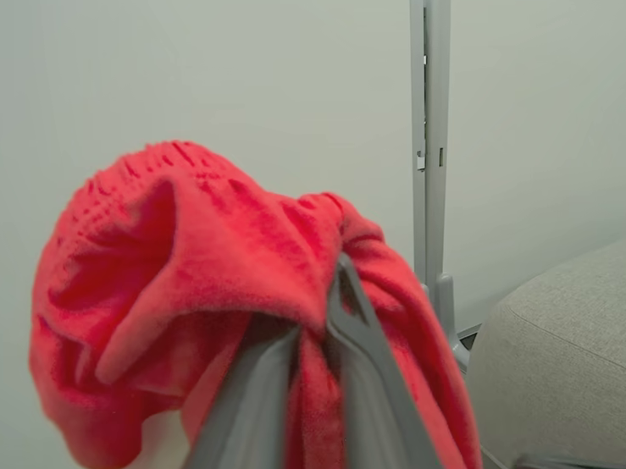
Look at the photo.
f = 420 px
Q: How far away from the viewer does pixel 233,145 sit? A rough figure will do.
A: Estimated at 589 millimeters.
Q: How far from the camera would you say pixel 351,100 is? A rough figure will do.
A: Approximately 658 millimeters.
Q: Tell me how far it is between pixel 582,302 and pixel 559,71. A rough figure will do.
A: roughly 564 millimeters
Q: How far is pixel 587,136 from me, looking through this camera? A rough figure will do.
A: It's 960 millimeters away.
Q: What's the depth to pixel 559,71? A rough figure will do.
A: That's 857 millimeters.
Q: Pixel 582,302 or pixel 510,237: which one is farther away from the camera?
A: I'd go with pixel 510,237.
Q: Depth estimate for pixel 134,65, please. A rough figure will do.
A: It's roughly 500 millimeters from the lens.
